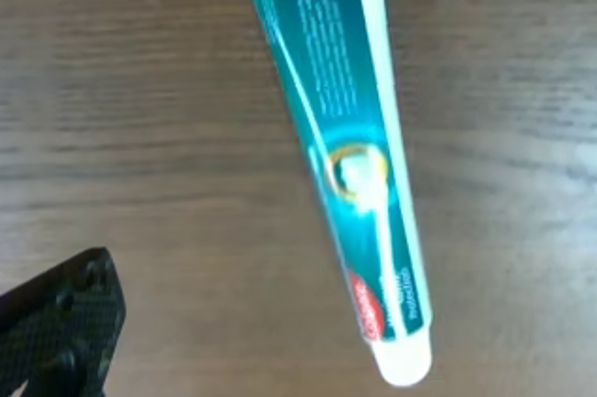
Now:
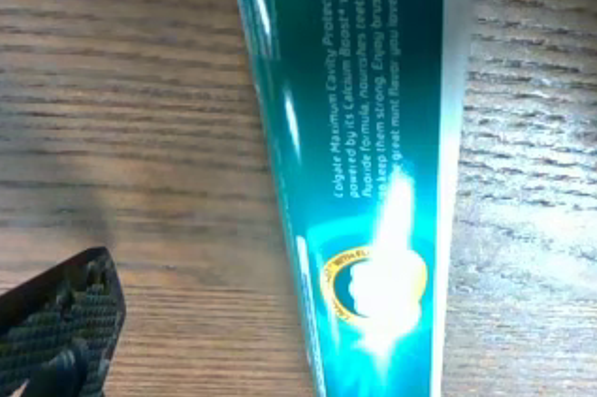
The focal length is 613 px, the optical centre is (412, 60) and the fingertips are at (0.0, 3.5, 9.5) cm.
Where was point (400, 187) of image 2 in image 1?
[360, 108]
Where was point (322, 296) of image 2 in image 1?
[330, 183]
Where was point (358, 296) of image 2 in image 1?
[347, 180]
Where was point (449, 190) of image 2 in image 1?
[391, 110]
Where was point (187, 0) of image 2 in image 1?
[237, 22]
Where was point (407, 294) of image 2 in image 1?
[377, 177]
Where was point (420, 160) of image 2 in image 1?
[368, 92]
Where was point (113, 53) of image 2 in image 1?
[202, 58]
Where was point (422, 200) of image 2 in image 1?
[374, 116]
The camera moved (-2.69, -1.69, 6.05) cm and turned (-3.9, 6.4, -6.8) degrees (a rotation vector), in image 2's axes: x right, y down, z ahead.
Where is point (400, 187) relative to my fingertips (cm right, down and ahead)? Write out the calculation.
Match in image 1: (360, 108)
Lens distortion: small
Without the rotation = (360, 108) rotated by (3.9, -6.4, 6.8) degrees = (288, 56)
Parallax in y = 56 - 187 = -131 px
Pixels from centre = 56 - 60 = -4 px
Depth = (focal length · move down - pixels from centre · move ahead) / parallax = (613 · (-1.69) - (-4) · 6.05) / (-131) = (-1035.97 - (-24.2)) / (-131) = -1011.77 / (-131) = 7.7 cm
Right of the camera = (x - centre x) · depth / focal length = (400 - 412) · 7.7 / 613 = -0.2 cm
Down from the camera = (y - centre y) · depth / focal length = (187 - 60) · 7.7 / 613 = 1.6 cm
Offset = (right, down, depth) - fingertips = (-0.2, 1.6, 7.7) - (0.0, 3.5, 9.5) = (-0.2, -1.9, -1.8) cm
Would the fingertips close on that exact spot? no
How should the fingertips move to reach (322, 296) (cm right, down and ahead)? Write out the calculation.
Match in image 1: (330, 183)
Lens distortion: small
Without the rotation = (330, 183) rotated by (3.9, -6.4, 6.8) degrees = (249, 128)
Parallax in y = 128 - 296 = -168 px
Pixels from centre = 128 - 60 = 68 px
Depth = (focal length · move down - pixels from centre · move ahead) / parallax = (613 · (-1.69) - 68 · 6.05) / (-168) = (-1035.97 - 411.4) / (-168) = -1447.37 / (-168) = 8.6 cm
Right of the camera = (x - centre x) · depth / focal length = (322 - 412) · 8.6 / 613 = -1.3 cm
Down from the camera = (y - centre y) · depth / focal length = (296 - 60) · 8.6 / 613 = 3.3 cm
Offset = (right, down, depth) - fingertips = (-1.3, 3.3, 8.6) - (0.0, 3.5, 9.5) = (-1.3, -0.2, -0.9) cm
Would the fingertips close on that exact spot? yes
